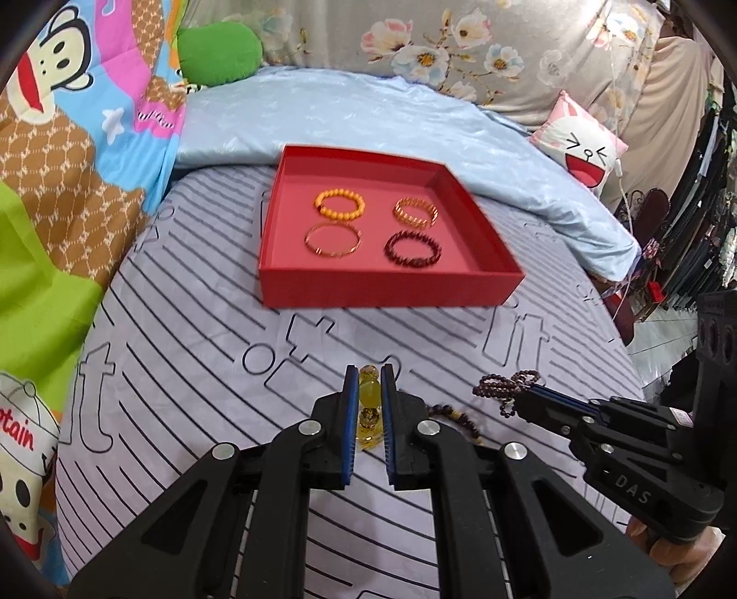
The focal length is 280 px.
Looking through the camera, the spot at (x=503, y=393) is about 15.8 centimetres away.
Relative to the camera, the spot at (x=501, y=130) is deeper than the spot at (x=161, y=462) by 70.9 centimetres.
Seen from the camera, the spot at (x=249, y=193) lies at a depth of 32.4 centimetres.
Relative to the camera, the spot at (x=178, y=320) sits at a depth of 19.9 centimetres.
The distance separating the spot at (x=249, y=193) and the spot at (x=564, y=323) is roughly 43.3 centimetres.
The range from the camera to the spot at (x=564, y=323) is 29.4 centimetres.
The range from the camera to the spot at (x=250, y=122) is 39.1 centimetres.
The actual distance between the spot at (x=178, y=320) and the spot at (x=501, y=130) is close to 112.8 centimetres.
